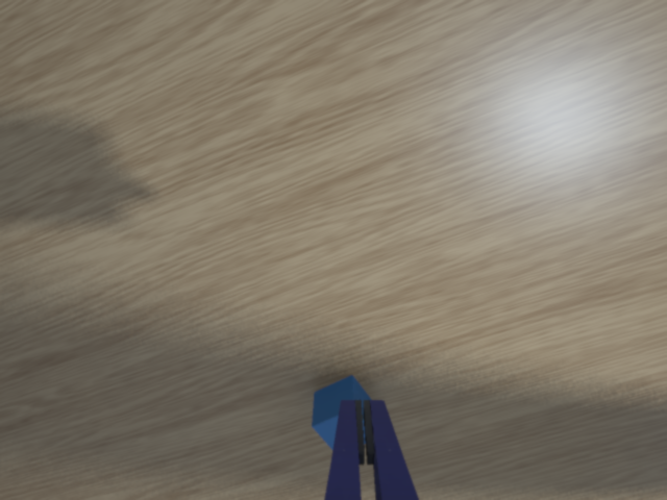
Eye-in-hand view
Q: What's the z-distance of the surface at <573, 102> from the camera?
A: 241 mm
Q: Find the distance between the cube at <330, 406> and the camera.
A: 313 mm
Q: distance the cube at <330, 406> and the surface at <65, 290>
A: 198 mm
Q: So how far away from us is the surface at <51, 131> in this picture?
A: 252 mm
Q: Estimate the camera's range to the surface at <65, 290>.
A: 300 mm
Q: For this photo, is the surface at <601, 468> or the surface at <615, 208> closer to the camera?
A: the surface at <615, 208>
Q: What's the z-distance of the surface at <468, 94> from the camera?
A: 240 mm
